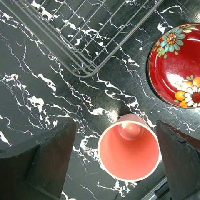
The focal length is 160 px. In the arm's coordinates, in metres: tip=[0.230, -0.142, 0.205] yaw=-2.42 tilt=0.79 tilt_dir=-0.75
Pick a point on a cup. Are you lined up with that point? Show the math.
Cup: at (128, 152)
Going straight down, the gripper lands at: (126, 102)
Gap right in the image ≈ 0.006 m
Gap up in the image ≈ -0.085 m
Image right, in the arm's axes = (cos(yaw), sin(yaw)) = (cos(-2.42), sin(-2.42)) = (-0.751, -0.661)
Image up, in the arm's axes = (-sin(yaw), cos(yaw)) = (0.661, -0.751)
Move = gap right × image right + gap up × image up = 0.006 × (-0.751, -0.661) + (-0.085) × (0.661, -0.751) = (-0.061, 0.060) m
New position = tip + move = (0.230, -0.142) + (-0.061, 0.060) = (0.169, -0.082) m
Distance to move = √((-0.061)² + 0.060²) = 0.086 m
Lined up (within 0.02 m)? 0.086 ≥ 0.02, so no
